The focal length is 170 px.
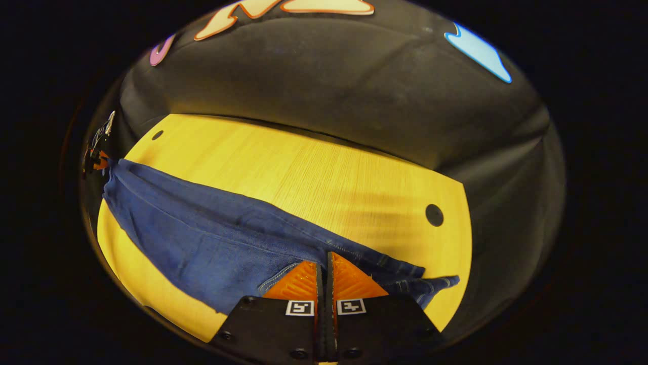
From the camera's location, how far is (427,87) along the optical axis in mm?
135

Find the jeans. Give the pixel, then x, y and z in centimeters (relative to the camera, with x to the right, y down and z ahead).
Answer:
(202, 238), at (-17.2, 8.3, 16.8)

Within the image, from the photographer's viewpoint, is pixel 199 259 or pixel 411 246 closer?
pixel 199 259

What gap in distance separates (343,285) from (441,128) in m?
0.260

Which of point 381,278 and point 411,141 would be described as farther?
point 411,141

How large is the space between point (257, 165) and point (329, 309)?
248 mm

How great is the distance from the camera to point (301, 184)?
0.244 meters

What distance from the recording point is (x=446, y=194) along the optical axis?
0.274 m

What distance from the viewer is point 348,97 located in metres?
0.187

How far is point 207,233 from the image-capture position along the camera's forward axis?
173mm

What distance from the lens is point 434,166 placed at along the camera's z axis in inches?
11.29

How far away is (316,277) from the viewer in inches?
3.91

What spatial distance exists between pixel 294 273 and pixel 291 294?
0.028m

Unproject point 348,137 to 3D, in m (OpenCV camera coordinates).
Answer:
(0.042, -0.101, 0.282)

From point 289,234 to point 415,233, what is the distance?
0.196 metres

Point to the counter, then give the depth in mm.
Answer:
(314, 172), 258 mm

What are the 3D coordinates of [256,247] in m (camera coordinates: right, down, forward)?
(-0.086, 0.086, 0.177)

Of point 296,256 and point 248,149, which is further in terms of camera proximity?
point 248,149

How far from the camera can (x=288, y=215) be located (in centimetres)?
21.3
